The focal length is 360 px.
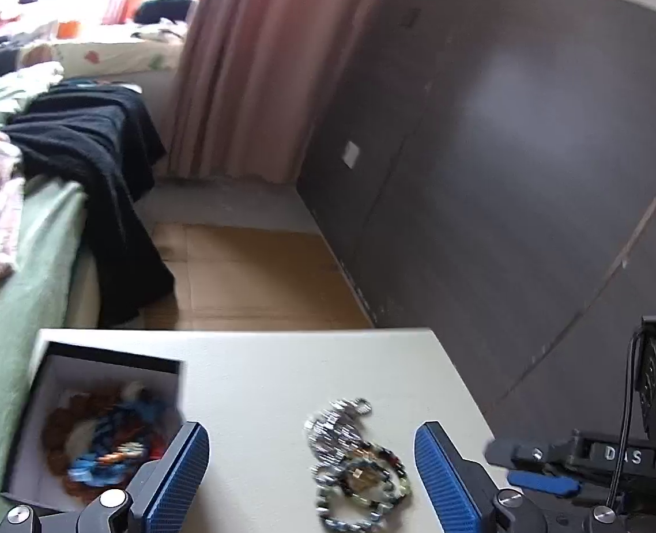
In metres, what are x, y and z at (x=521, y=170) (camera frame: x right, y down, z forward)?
(0.424, -0.230, 0.687)

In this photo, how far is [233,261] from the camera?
115.8cm

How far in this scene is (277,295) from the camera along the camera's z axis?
108.8 cm

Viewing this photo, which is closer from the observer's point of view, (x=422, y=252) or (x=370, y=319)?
(x=422, y=252)

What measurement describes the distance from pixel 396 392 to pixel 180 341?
214 millimetres

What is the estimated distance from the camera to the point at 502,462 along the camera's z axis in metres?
0.17

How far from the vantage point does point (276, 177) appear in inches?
64.93

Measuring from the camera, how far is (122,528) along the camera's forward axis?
2.18 inches

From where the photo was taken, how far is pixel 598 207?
1.710 feet

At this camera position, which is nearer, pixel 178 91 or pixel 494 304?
pixel 494 304

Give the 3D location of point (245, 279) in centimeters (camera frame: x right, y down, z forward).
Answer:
(-26.0, 3.8, 110.0)

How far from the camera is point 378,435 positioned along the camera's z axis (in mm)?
285

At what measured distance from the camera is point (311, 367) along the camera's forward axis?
324 mm

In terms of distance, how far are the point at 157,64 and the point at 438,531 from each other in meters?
1.68

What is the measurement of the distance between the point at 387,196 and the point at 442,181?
242 millimetres

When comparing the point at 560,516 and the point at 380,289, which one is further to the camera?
the point at 380,289

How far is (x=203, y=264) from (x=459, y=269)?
2.508ft
